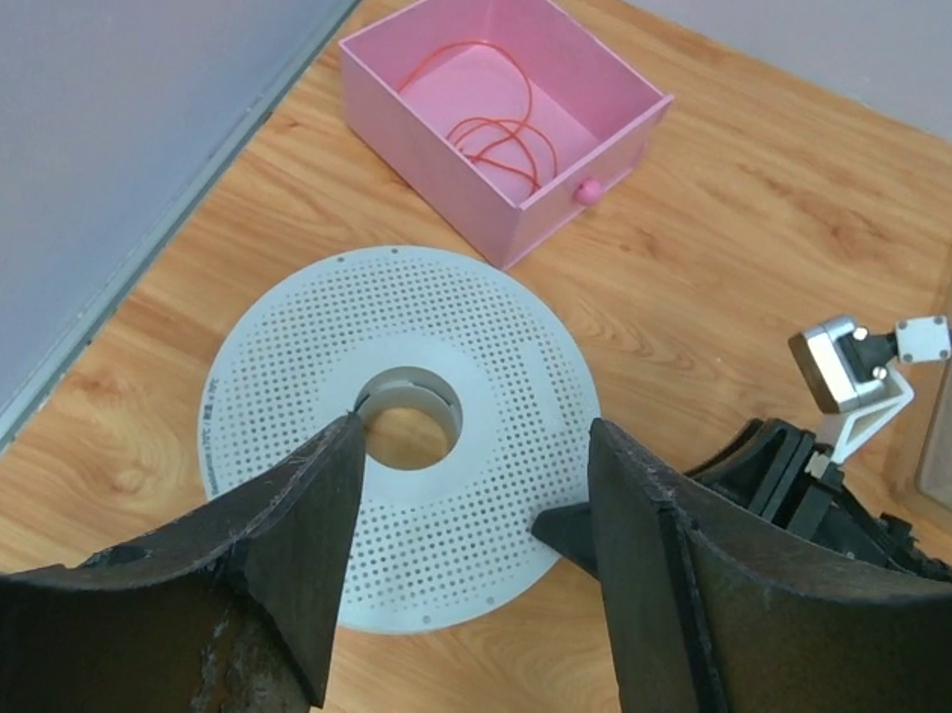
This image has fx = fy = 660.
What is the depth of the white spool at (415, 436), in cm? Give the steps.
True size ~ 19.6 cm
Endpoints: (267, 294), (549, 566)
Size in pixels = sqrt((549 - 267)**2 + (566 - 294)**2) = 392 px
Distance from the camera = focal length * true size / size in pixels = 660 * 19.6 / 392 = 33.0 cm
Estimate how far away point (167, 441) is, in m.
0.368
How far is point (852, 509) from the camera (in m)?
0.268
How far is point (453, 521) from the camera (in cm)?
30.8
